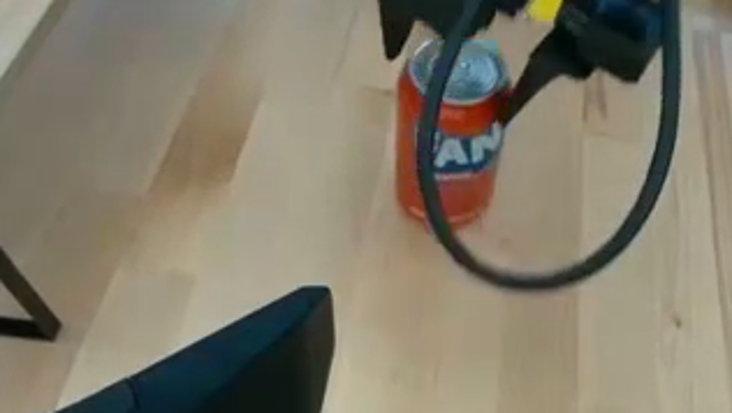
Q: What is the depth separation between the surface at (158, 344) and the surface at (654, 124), the farther of the two?
a) 9 cm
b) 21 cm
c) 14 cm
A: a
Q: In this image, is the surface at (540, 121) over 40 cm away from the camera?
a) No
b) Yes
A: b
Q: I need to know which is nearer the camera, the surface at (107, 54) or the surface at (147, 339).
a) the surface at (147, 339)
b) the surface at (107, 54)
A: a
Q: If I'm looking through this camera, how far away is the surface at (323, 66)?
a) 57 cm
b) 87 cm
A: a
